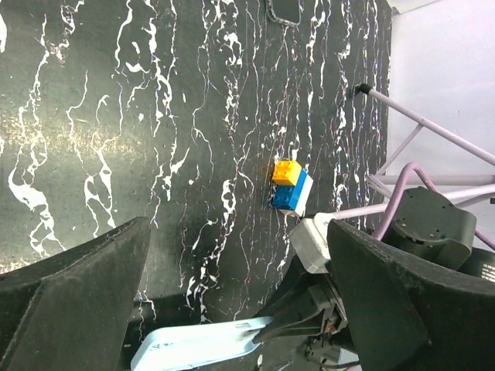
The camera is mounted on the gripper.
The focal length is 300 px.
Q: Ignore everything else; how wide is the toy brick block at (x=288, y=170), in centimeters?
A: Around 3.7 cm across.
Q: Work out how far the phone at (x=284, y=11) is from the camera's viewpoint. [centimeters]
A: Approximately 44.8 cm.
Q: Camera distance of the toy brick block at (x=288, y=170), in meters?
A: That's 0.442 m.
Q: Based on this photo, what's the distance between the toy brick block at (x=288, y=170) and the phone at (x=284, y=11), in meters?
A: approx 0.237 m
